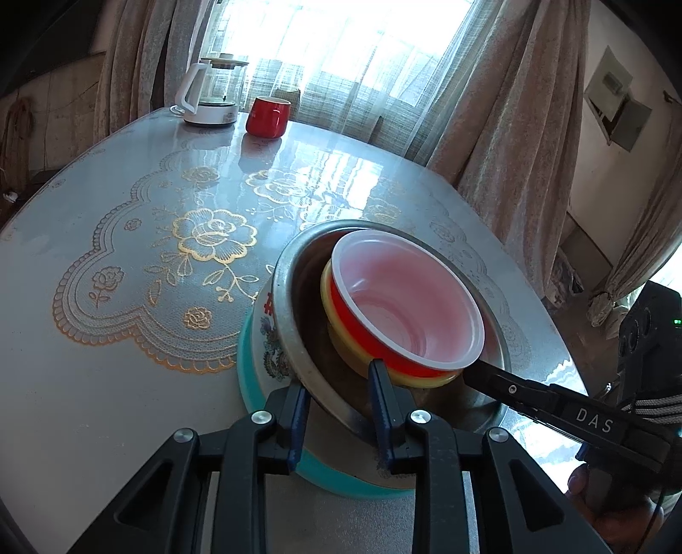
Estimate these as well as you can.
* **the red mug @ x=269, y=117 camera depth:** 42.3 cm
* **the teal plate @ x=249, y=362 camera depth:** 14.3 cm
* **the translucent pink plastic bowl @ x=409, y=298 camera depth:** 18.1 cm
